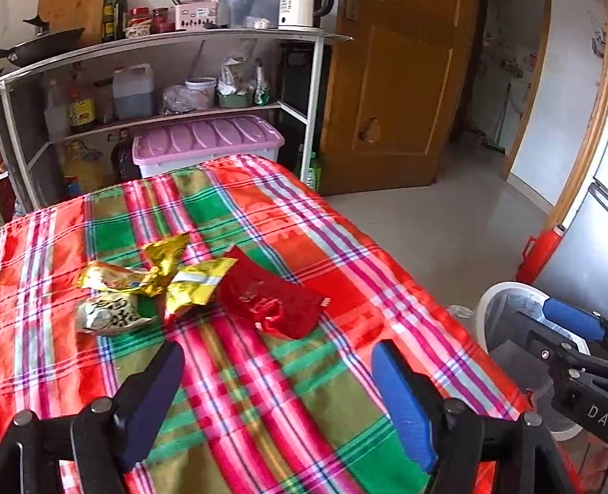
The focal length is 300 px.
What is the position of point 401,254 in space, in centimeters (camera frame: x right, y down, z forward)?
(38.2, 2.6, 113.5)

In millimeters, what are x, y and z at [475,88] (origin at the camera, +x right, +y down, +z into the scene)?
(1784, -1632, 2393)

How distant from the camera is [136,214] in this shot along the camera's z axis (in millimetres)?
295

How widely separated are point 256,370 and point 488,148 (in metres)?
3.672

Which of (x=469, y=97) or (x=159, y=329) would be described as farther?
(x=469, y=97)

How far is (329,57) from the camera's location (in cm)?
98.6

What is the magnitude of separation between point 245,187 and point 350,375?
253mm

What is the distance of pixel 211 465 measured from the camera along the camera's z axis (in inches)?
5.16

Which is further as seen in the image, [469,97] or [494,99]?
[494,99]

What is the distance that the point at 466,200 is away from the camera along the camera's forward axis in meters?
1.625

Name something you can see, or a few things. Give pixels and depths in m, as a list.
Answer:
- red wrapper (274,302): 0.199 m
- crumpled pale packet (113,314): 0.182 m
- gold wrapper (179,278): 0.187 m
- plaid-covered table (37,368): 0.142 m

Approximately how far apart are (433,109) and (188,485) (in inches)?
63.22

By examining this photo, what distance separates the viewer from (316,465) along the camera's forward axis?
5.53 inches

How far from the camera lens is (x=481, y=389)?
18.6 centimetres

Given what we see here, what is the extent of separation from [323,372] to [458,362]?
0.365ft

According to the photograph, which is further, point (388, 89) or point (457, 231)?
point (457, 231)

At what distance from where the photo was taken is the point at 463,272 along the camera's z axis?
111.1 centimetres

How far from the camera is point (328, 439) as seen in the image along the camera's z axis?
0.507 feet
